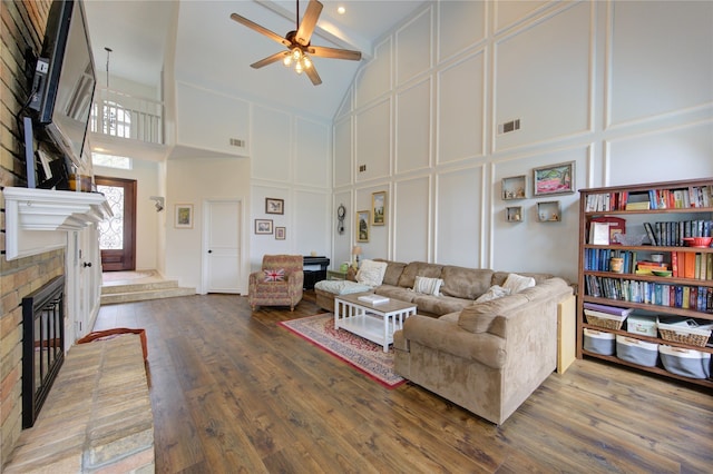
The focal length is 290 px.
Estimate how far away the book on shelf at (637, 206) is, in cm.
278.3
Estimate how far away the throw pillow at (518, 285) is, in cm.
349.8
